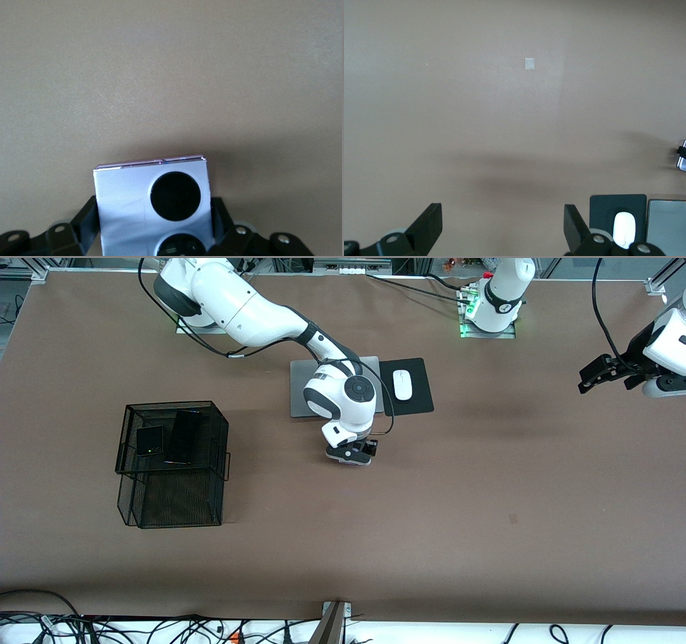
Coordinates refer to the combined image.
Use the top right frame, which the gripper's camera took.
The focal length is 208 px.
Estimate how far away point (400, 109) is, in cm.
57.5
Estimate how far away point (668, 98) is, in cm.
55.5
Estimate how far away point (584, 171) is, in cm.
58.2
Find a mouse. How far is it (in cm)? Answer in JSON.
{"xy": [622, 235], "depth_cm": 58.0}
